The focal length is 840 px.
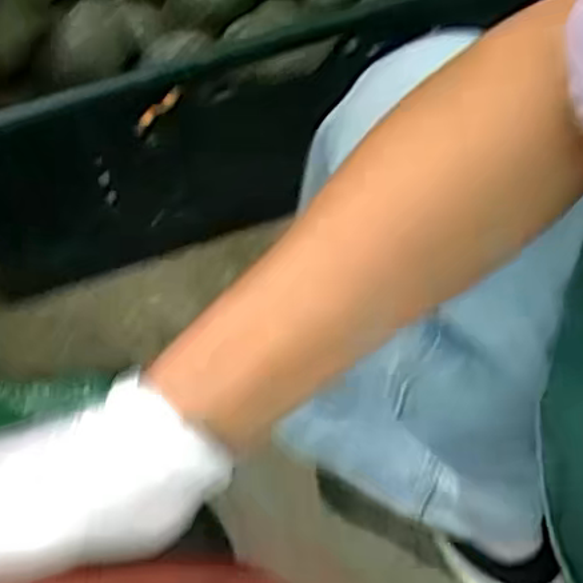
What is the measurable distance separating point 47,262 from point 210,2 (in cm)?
33.7

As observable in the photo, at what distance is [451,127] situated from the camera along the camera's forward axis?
0.337 metres

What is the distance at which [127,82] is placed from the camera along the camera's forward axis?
0.632 metres

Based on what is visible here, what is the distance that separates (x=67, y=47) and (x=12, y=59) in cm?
7.2

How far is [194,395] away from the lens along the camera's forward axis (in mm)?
345

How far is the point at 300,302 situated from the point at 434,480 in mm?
362

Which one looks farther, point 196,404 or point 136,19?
point 136,19

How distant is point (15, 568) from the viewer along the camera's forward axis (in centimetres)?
31.8

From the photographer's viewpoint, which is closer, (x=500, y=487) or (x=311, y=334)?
(x=311, y=334)

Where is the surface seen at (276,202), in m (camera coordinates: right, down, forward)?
(-0.015, -0.089, 0.824)

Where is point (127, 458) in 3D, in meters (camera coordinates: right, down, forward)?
(-0.062, 0.062, 0.320)

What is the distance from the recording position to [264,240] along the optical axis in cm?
86.6

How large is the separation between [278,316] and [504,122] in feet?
0.395

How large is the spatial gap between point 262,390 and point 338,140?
18.7cm

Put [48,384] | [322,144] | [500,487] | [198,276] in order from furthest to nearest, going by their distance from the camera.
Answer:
[198,276]
[48,384]
[500,487]
[322,144]

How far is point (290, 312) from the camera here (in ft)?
1.128

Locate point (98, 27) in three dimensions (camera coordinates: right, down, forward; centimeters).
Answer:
(-19.7, -26.9, 82.4)

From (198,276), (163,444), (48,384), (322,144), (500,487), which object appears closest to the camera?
(163,444)

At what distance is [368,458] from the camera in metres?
0.683

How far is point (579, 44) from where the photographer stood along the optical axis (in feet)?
1.029

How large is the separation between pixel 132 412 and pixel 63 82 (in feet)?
2.155

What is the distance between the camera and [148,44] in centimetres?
90.8

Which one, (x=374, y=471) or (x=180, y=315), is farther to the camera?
(x=180, y=315)
